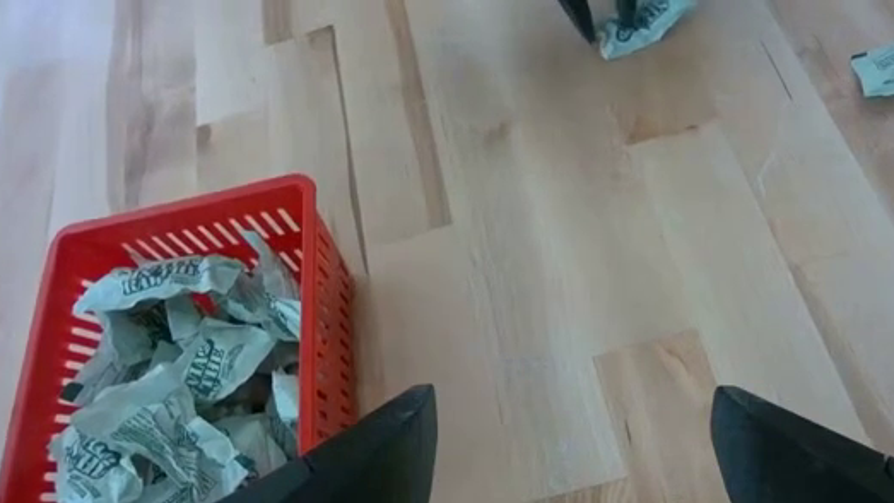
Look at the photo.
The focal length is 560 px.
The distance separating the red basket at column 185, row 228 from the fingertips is 7.7 inches.
